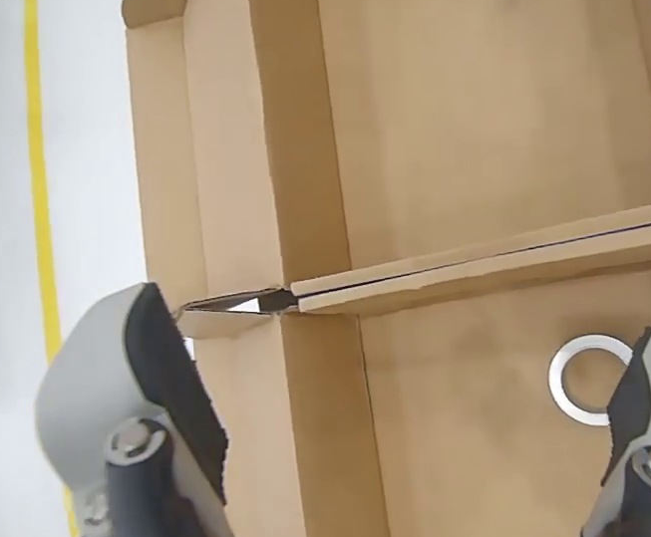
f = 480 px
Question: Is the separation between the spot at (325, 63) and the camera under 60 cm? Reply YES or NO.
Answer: YES

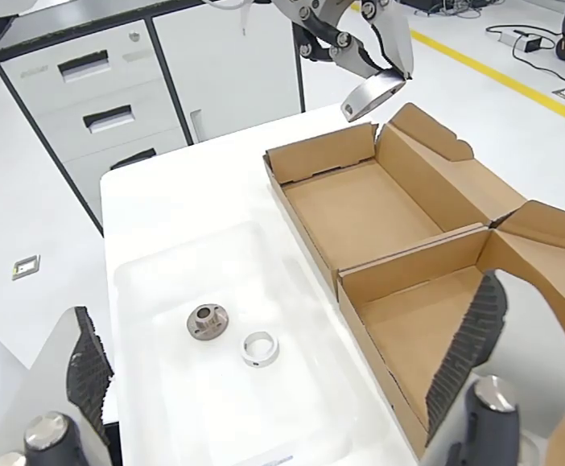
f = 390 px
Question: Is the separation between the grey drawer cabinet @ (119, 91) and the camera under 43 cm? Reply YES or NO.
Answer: NO

